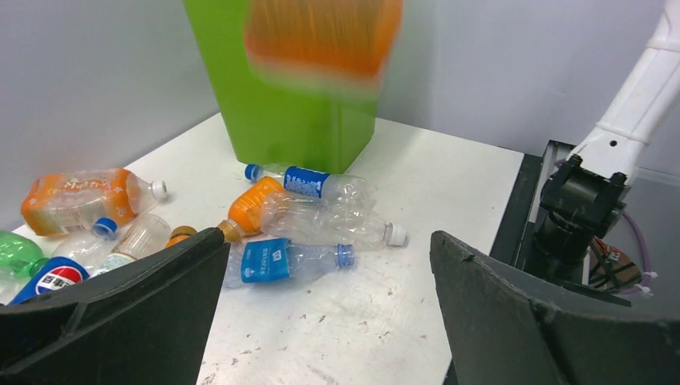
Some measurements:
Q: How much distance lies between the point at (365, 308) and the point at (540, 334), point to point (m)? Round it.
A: 0.40 metres or so.
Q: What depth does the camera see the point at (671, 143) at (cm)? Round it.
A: 60 centimetres or so.
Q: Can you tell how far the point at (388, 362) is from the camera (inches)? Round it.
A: I'd estimate 15 inches.
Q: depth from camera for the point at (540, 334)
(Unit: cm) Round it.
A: About 7 centimetres.
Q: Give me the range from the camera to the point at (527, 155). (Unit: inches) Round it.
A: The camera is 27 inches from the point at (527, 155).
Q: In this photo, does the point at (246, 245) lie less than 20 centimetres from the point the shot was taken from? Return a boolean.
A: False
